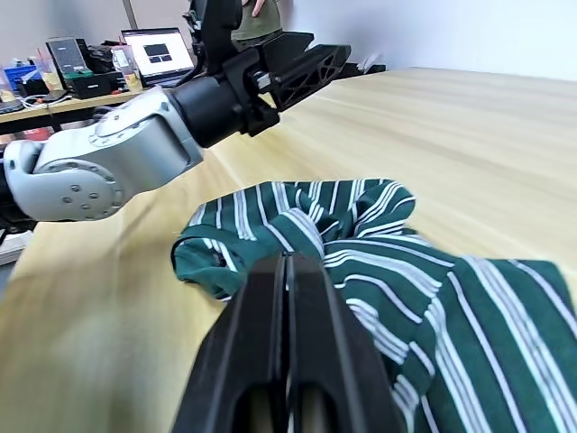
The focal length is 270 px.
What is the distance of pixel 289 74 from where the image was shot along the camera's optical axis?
0.709ft

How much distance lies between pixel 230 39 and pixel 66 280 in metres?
0.249

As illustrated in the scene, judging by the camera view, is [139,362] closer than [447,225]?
Yes

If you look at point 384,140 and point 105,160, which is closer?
point 105,160

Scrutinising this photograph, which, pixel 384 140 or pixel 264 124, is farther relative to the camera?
pixel 384 140

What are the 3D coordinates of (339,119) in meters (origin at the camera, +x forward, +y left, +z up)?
(0.538, -0.101, 0.225)

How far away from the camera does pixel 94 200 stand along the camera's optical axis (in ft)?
0.689

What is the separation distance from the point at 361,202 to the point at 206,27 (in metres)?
0.172

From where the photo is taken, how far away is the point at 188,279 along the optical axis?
0.215 m

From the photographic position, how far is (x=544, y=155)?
1.055ft

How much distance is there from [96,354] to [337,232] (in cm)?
18.5

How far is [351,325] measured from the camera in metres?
0.063

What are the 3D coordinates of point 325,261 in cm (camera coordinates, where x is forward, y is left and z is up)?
(17.0, -2.4, -1.7)

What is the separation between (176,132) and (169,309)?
0.134m

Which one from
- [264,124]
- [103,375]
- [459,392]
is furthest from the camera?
[264,124]

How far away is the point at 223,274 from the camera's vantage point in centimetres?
18.6

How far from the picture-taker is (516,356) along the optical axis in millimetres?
125

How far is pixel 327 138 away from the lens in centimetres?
45.3

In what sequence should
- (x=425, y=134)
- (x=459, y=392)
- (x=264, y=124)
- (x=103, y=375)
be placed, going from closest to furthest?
1. (x=459, y=392)
2. (x=103, y=375)
3. (x=264, y=124)
4. (x=425, y=134)

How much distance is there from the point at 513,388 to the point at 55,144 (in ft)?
1.026

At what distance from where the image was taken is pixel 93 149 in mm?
190

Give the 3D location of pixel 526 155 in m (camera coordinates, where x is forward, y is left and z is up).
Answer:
(0.327, -0.286, 0.094)

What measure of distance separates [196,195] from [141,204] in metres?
0.067
